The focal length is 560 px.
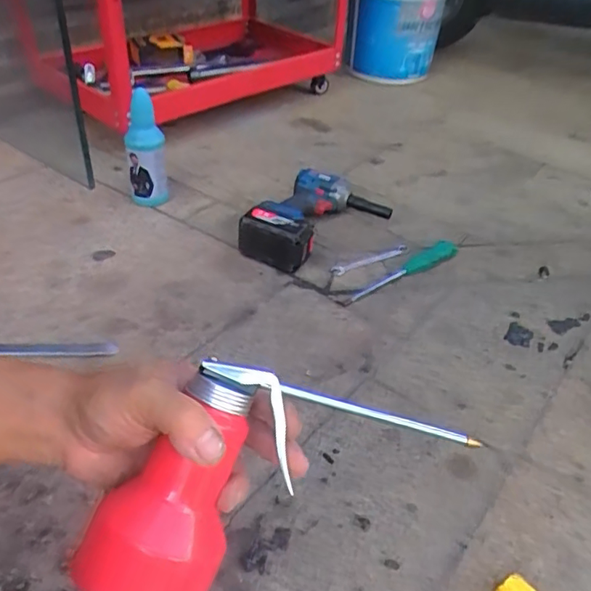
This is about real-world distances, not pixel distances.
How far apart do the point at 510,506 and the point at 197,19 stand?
1326 millimetres

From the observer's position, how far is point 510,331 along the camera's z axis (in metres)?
0.791

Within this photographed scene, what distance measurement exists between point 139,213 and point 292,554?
66.8cm

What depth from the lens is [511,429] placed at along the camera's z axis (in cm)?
67.3

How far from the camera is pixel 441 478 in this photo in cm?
62.5

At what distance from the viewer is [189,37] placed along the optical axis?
54.94 inches

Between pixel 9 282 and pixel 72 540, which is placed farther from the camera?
pixel 9 282

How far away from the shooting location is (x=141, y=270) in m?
0.880

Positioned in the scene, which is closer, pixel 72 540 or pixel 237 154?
pixel 72 540

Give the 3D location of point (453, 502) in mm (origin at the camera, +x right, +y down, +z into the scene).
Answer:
(170, 223, 601)

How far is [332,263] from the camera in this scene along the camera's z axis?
2.943ft

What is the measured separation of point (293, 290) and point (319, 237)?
0.143m

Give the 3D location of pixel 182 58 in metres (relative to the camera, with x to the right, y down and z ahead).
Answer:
(-0.269, -0.564, 1.324)

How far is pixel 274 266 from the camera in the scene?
35.23 inches

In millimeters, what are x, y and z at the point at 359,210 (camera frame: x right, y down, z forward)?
(116, -154, 1006)

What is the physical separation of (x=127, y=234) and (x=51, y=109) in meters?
0.424

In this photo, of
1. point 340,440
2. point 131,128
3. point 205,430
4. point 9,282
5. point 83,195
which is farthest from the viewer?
point 83,195

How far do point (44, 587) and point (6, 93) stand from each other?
1043 millimetres

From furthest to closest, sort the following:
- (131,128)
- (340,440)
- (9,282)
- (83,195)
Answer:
1. (83,195)
2. (131,128)
3. (9,282)
4. (340,440)

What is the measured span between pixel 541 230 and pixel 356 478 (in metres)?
0.587

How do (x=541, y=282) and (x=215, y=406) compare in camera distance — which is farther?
(x=541, y=282)

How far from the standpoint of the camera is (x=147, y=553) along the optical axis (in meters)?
0.295

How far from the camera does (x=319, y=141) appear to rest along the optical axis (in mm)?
1301
